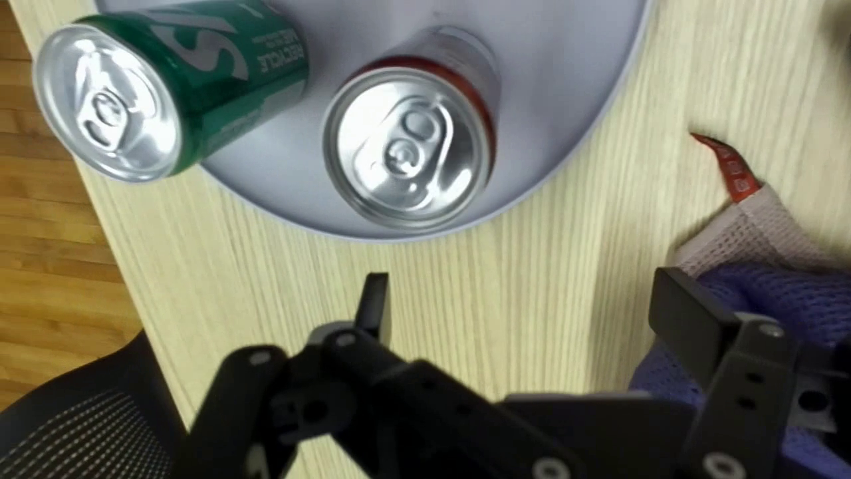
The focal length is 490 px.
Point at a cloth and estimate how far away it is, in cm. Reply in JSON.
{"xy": [798, 299], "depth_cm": 23.3}
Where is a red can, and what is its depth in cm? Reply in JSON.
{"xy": [409, 146], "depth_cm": 15.4}
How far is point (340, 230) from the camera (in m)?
0.28
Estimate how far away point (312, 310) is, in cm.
32.7
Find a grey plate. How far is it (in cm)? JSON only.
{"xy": [532, 140], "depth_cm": 24.4}
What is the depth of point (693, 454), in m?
0.07
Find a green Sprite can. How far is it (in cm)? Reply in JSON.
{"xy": [199, 79], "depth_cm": 17.1}
